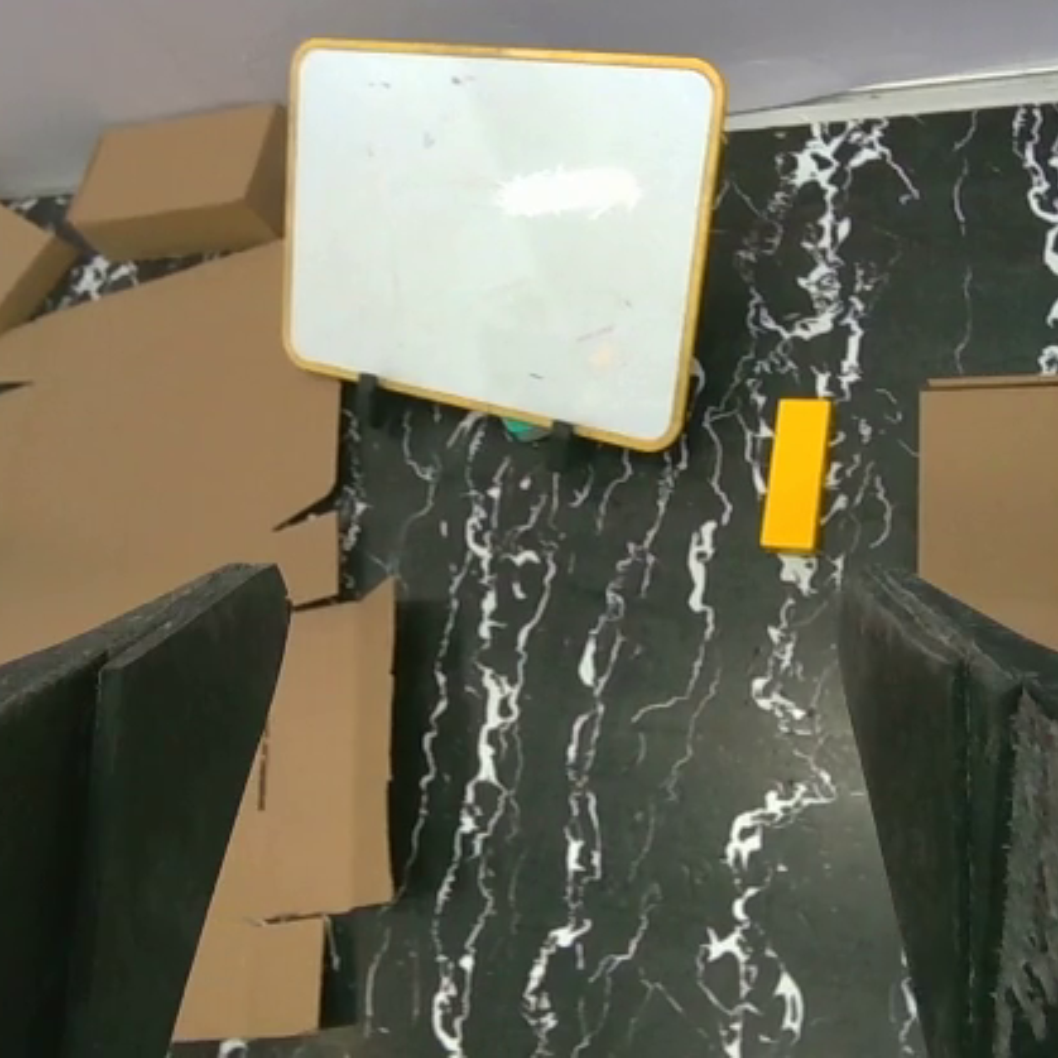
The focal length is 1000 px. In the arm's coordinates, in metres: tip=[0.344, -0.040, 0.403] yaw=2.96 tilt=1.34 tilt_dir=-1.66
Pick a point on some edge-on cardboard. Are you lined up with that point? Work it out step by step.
Edge-on cardboard: at (1031, 458)
Going straight down, the gripper lands at: (867, 816)
Offset right in the image ≈ 0.099 m
Offset up in the image ≈ 0.146 m
Image right, in the arm's axes = (cos(yaw), sin(yaw)) = (cos(2.96), sin(2.96)) = (-0.984, 0.181)
Image up, in the arm's axes = (-sin(yaw), cos(yaw)) = (-0.181, -0.984)
Move = offset right × image right + offset up × image up = 0.099 × (-0.984, 0.181) + 0.146 × (-0.181, -0.984) = (-0.124, -0.126) m
Goal = tip + move = (0.344, -0.040) + (-0.124, -0.126) = (0.220, -0.166) m
Distance to move = √((-0.124)² + (-0.126)²) = 0.177 m
Lined up (within 0.02 m)? 0.177 ≥ 0.02, so no
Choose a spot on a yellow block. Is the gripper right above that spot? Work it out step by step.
Yellow block: at (791, 521)
Going straight down, the gripper lands at: (867, 816)
Offset right in the image ≈ -0.021 m
Offset up in the image ≈ 0.150 m
Image right, in the arm's axes = (cos(yaw), sin(yaw)) = (cos(2.96), sin(2.96)) = (-0.984, 0.181)
Image up, in the arm's axes = (-sin(yaw), cos(yaw)) = (-0.181, -0.984)
Move = offset right × image right + offset up × image up = -0.021 × (-0.984, 0.181) + 0.150 × (-0.181, -0.984) = (-0.006, -0.151) m
Goal = tip + move = (0.344, -0.040) + (-0.006, -0.151) = (0.338, -0.191) m
Distance to move = √((-0.006)² + (-0.151)²) = 0.151 m
Lined up (within 0.02 m)? 0.151 ≥ 0.02, so no
